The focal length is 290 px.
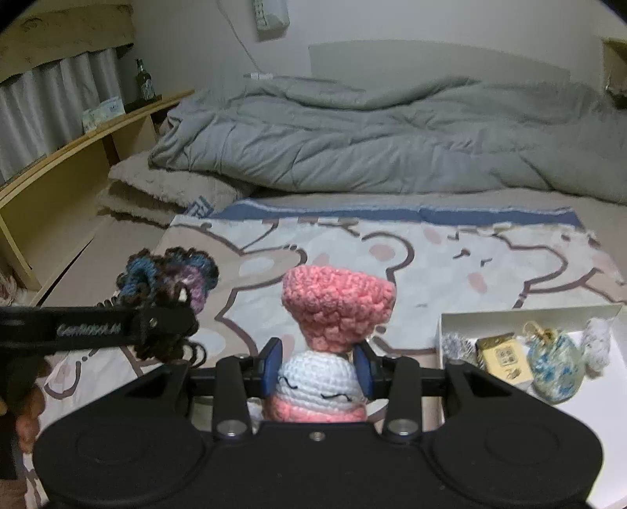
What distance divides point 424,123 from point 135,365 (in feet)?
3.10

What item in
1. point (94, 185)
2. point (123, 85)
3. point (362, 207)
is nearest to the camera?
point (362, 207)

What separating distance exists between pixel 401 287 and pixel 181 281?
32.6 cm

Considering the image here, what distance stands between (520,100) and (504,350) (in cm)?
92.5

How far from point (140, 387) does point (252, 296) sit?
396 millimetres

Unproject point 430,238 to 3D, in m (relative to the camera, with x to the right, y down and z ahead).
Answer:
(0.199, -0.060, 0.499)

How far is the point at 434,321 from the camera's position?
1.214 ft

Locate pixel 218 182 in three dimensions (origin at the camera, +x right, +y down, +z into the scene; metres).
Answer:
(-0.273, -0.240, 0.725)

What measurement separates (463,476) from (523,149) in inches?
33.04

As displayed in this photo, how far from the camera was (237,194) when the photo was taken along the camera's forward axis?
757 mm

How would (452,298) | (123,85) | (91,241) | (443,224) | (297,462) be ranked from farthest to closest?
1. (123,85)
2. (91,241)
3. (443,224)
4. (452,298)
5. (297,462)

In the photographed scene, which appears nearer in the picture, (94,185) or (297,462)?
(297,462)

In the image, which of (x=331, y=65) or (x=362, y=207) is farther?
(x=331, y=65)

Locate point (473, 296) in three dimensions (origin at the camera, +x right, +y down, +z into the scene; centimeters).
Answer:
(22.6, 3.7, 38.9)

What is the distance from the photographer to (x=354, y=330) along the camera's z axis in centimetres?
12.5

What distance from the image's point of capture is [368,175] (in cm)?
68.4

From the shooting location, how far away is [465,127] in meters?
0.68

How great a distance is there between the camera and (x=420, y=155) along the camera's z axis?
66.0cm

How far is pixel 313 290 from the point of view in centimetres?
12.2

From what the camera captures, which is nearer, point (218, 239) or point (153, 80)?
point (218, 239)

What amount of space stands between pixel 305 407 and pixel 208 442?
5.8 centimetres

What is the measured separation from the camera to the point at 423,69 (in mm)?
880

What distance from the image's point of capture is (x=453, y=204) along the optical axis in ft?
1.99
